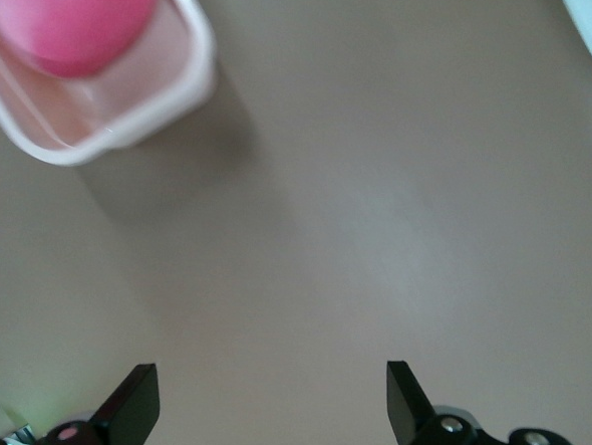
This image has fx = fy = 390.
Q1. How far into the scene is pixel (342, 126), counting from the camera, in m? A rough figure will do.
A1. roughly 0.53 m

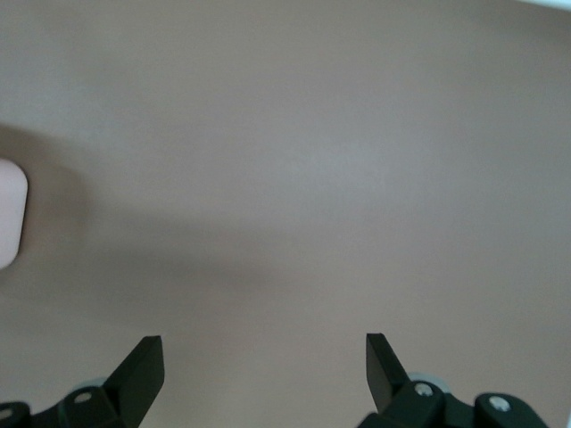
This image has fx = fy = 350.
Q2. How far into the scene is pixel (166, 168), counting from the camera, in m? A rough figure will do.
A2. roughly 0.60 m

